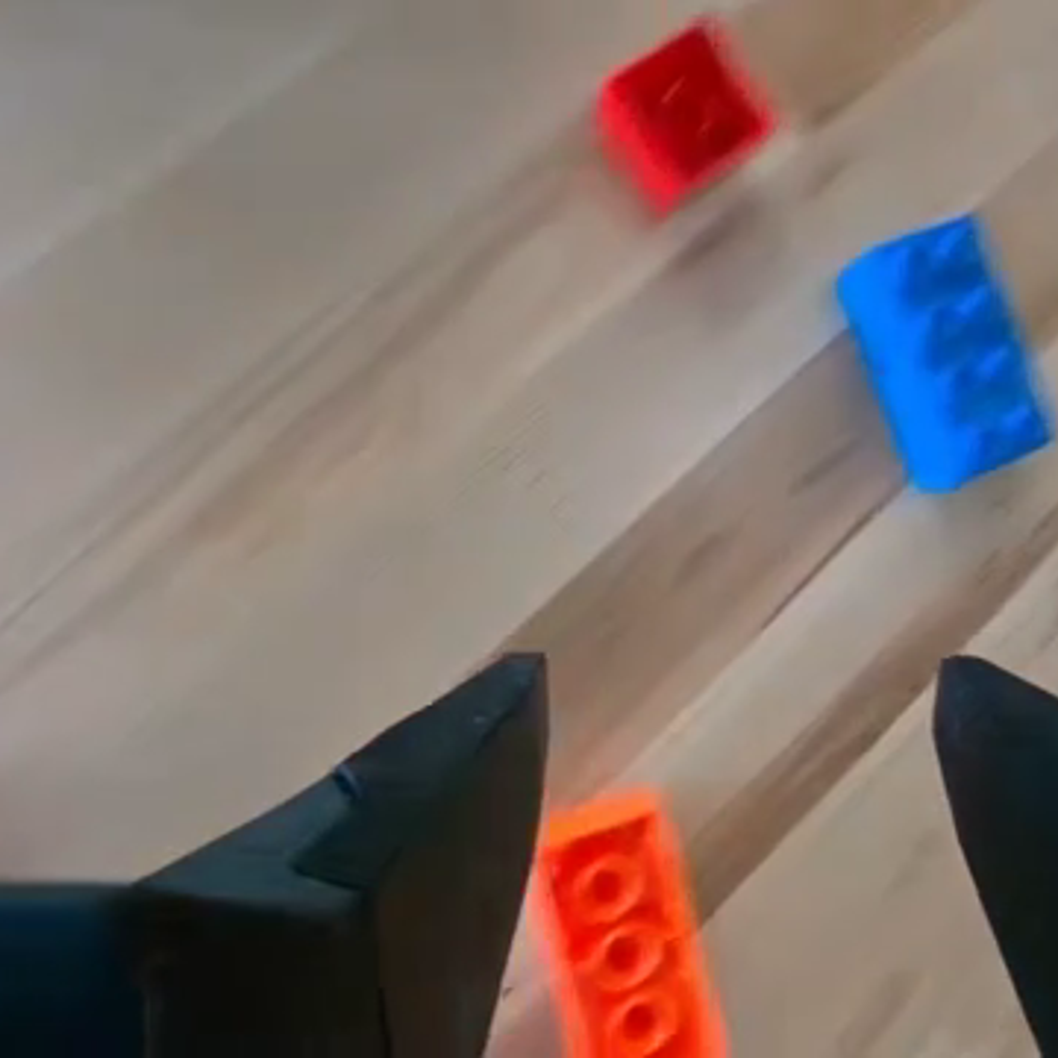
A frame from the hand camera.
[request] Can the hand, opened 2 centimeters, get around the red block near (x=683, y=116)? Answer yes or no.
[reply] No
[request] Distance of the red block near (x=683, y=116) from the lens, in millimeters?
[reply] 227 millimeters
